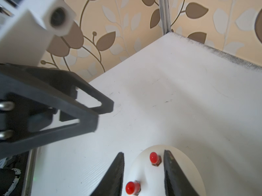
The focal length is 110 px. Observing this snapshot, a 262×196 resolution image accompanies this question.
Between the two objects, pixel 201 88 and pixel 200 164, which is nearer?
pixel 200 164

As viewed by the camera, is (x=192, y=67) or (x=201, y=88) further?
(x=192, y=67)

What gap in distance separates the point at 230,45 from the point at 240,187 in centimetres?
39.0

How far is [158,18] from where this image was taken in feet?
1.854

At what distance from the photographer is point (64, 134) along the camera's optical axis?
0.345ft

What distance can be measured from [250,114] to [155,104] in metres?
0.226

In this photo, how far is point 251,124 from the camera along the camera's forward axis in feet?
0.716

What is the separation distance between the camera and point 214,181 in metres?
0.195

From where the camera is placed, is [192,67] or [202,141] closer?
[202,141]

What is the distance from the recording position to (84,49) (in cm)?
51.4

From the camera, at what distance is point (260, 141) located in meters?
0.198

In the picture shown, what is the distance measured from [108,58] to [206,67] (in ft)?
1.473

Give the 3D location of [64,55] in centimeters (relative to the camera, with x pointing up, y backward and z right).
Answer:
(17.0, -50.0, -28.1)

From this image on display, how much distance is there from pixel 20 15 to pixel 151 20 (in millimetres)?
581

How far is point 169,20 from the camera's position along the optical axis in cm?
55.1

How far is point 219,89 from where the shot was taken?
0.945 ft

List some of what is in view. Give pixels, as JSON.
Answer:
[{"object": "white dome", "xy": [144, 171]}, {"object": "red screw protection sleeves", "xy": [153, 156]}]

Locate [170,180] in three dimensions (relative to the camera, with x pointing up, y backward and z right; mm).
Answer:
(-45, -63, 24)
